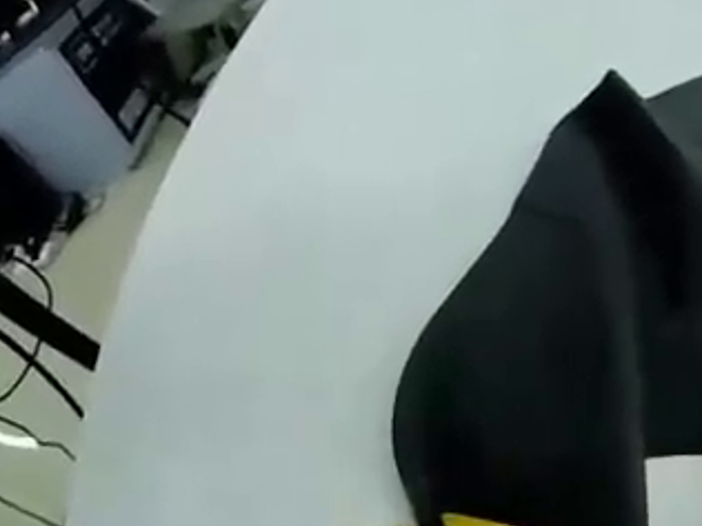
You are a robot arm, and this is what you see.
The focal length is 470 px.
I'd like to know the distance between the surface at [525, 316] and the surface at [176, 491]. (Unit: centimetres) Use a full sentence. distance from the surface at [525, 316] to the surface at [176, 491] is roughly 13.5 centimetres
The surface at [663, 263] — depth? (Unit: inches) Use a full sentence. The depth of the surface at [663, 263] is 4.8 inches.
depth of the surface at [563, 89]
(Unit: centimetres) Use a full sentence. The distance from the camera to the surface at [563, 89] is 20.0 centimetres.
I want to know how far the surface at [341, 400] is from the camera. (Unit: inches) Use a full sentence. The surface at [341, 400] has a depth from the camera of 5.8 inches.
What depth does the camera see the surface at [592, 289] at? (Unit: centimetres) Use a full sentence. The surface at [592, 289] appears at a camera distance of 12.5 centimetres.
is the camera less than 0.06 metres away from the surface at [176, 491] no
